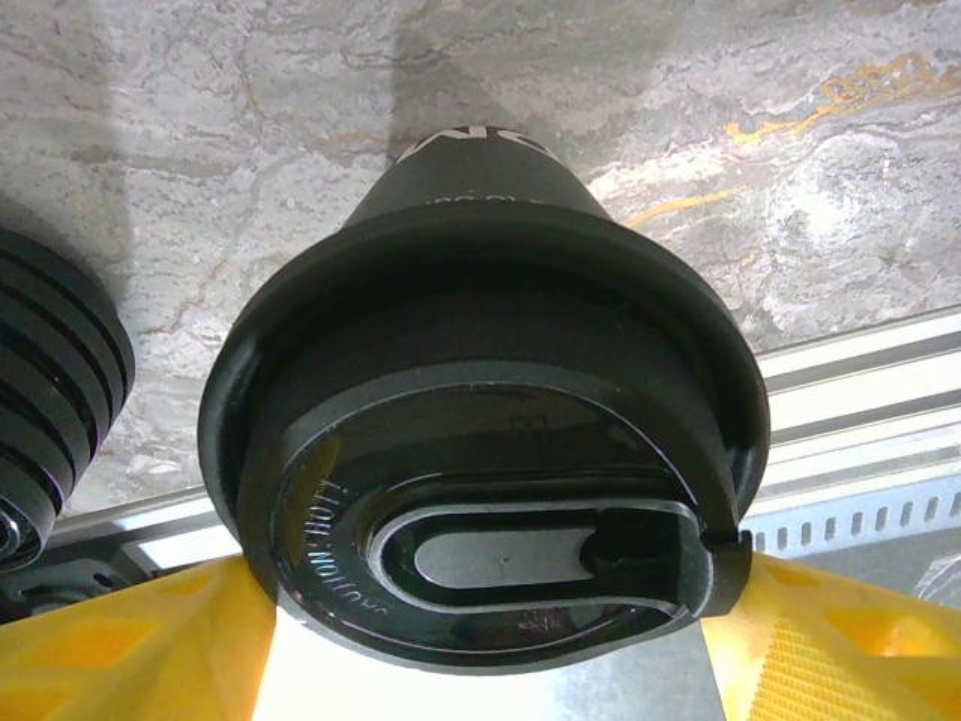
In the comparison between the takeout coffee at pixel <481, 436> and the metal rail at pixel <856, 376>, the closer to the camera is the takeout coffee.
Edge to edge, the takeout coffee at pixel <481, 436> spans 2.9 in.
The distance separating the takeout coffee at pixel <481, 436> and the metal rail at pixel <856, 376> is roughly 8.2 in.
